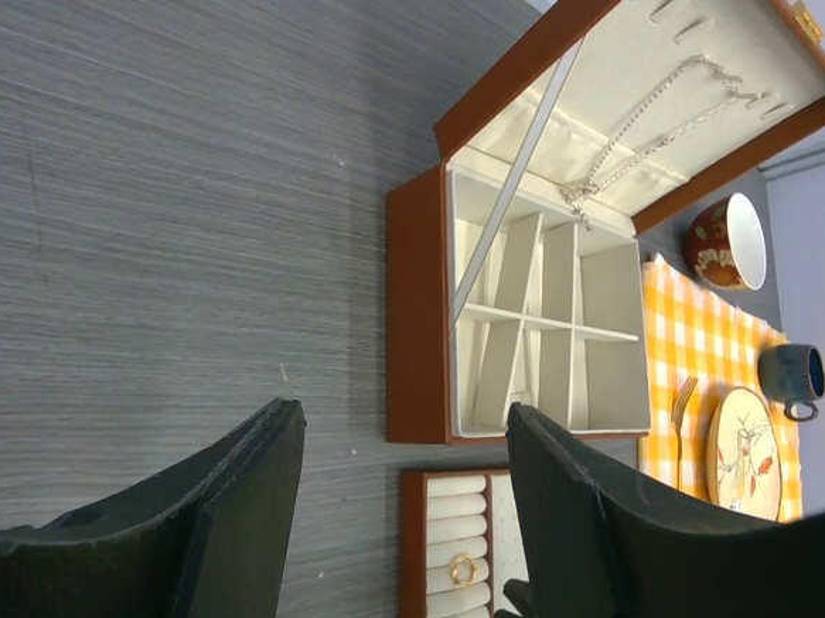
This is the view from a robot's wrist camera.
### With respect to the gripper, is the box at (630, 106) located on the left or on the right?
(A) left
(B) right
(B)

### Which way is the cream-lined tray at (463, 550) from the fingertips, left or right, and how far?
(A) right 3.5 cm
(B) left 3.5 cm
(A)

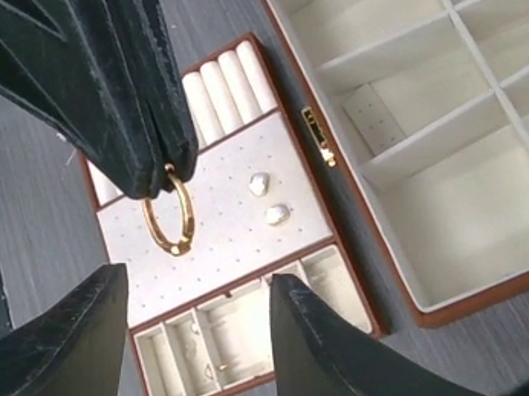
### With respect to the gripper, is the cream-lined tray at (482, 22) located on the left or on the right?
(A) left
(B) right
(B)

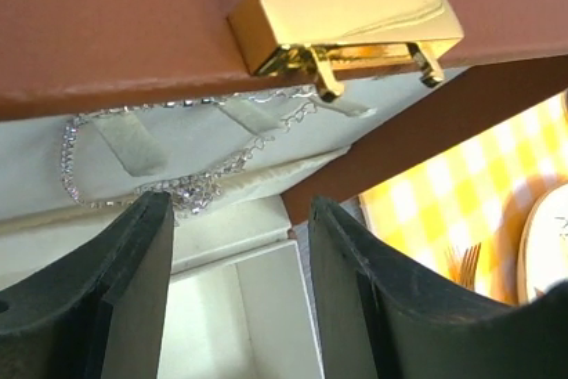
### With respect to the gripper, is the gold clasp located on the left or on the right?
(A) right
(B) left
(A)

